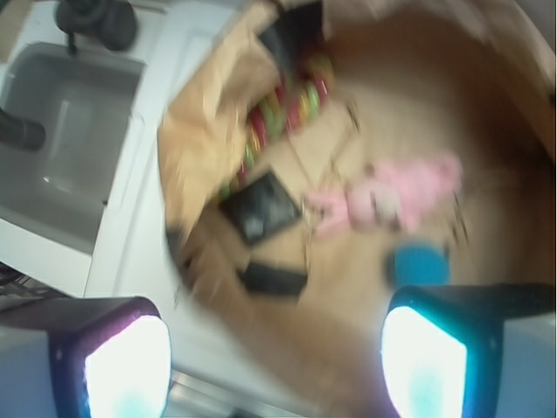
<question>Work out how far pixel (336, 151) is from the camera's viewpoint.</question>
<answer>about 9.6 in</answer>
<question>Depth to pixel (267, 191), please.</question>
<answer>about 9.3 in</answer>
<question>Depth reading at pixel (162, 271)?</question>
<answer>about 10.5 in</answer>
<question>How far away from the viewer does pixel (305, 217) sit?</question>
<answer>about 9.4 in</answer>
<question>Camera distance of pixel (199, 322)?</question>
<answer>about 10.1 in</answer>
<question>Please report the distance between the lens and pixel (441, 134).</question>
<answer>about 9.3 in</answer>
<question>Pixel (267, 191) from pixel (282, 242), distance?</question>
<answer>about 1.7 in</answer>
<question>What distance is there between pixel (305, 217) and pixel (336, 151)?</question>
<answer>about 2.5 in</answer>
